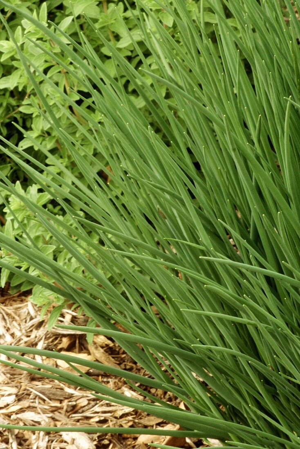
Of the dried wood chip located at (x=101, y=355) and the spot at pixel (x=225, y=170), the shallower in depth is the spot at pixel (x=225, y=170).
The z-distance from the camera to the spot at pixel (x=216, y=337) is 61.3 cm.
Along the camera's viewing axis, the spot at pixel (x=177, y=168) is 60.7 cm out.
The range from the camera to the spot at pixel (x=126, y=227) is 66.2 cm.
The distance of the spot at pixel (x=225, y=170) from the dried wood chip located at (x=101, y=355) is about 31.2 cm.
